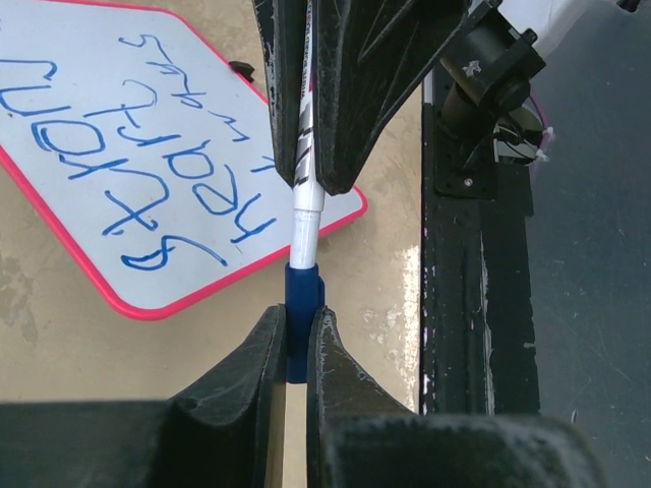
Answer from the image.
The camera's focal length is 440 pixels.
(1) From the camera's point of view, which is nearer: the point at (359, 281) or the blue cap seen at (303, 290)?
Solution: blue cap seen at (303, 290)
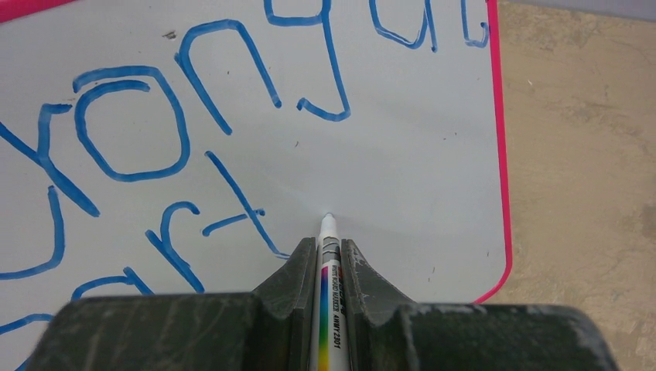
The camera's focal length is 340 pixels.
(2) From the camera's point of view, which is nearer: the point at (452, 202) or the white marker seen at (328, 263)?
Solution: white marker seen at (328, 263)
